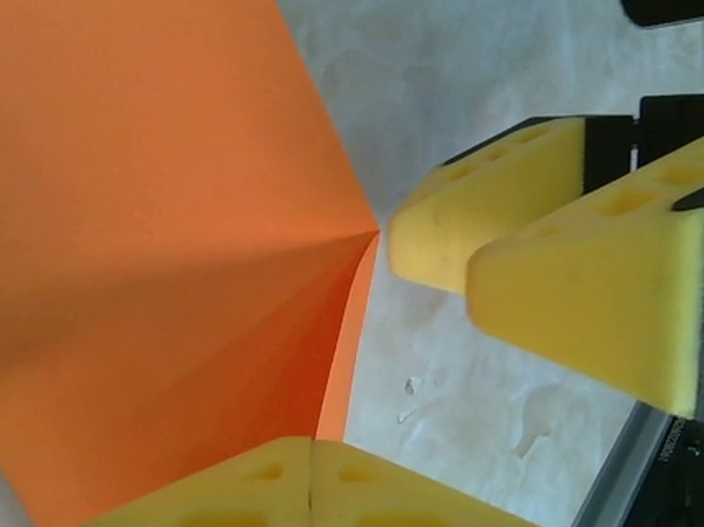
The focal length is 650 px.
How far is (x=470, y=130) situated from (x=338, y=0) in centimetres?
8.2

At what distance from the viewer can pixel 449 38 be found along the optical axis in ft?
0.785

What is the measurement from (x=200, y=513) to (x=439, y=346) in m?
0.179

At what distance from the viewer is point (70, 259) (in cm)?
13.5

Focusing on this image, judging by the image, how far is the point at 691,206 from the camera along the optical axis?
0.090 m

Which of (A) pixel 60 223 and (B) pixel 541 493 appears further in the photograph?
(B) pixel 541 493

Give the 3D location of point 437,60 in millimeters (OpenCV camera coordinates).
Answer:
(31, -74, 234)

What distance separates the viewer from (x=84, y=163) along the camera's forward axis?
13.7 cm

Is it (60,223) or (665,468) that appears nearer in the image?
(60,223)

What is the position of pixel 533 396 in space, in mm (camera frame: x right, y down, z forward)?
(81, 60, 302)

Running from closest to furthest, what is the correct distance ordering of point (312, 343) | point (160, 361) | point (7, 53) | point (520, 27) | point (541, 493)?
point (7, 53) < point (160, 361) < point (312, 343) < point (520, 27) < point (541, 493)

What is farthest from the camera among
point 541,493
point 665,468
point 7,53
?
point 665,468

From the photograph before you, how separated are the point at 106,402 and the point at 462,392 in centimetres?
15.1

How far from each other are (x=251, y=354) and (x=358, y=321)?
4.4cm

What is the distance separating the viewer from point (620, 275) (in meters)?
0.092

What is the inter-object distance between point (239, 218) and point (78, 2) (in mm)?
64

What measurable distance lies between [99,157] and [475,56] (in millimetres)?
165

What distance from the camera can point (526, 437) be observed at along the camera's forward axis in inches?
11.78

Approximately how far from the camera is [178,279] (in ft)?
0.510

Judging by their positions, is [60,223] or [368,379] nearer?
[60,223]

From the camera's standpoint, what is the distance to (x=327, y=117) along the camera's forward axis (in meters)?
0.193

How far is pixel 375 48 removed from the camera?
20.8 centimetres

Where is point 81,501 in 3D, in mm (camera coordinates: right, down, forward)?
(-59, 52, 139)
